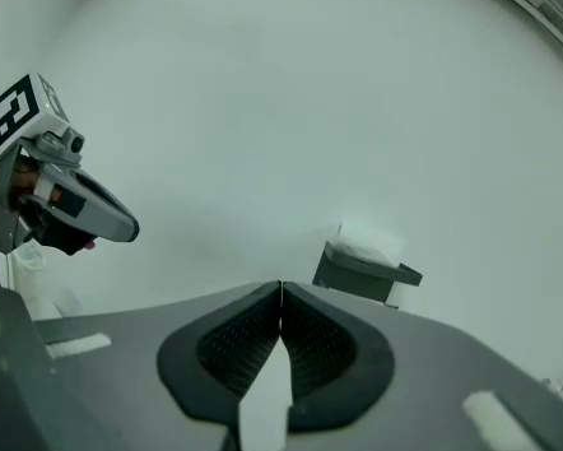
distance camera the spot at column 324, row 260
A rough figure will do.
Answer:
382 millimetres
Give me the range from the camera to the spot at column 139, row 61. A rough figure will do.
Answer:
401 millimetres
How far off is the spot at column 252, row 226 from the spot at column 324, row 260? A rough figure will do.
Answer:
160 millimetres
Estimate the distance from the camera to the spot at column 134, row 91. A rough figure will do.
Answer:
410 millimetres
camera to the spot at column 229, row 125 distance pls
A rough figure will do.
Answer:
387 millimetres
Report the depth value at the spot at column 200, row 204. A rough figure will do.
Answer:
408 millimetres
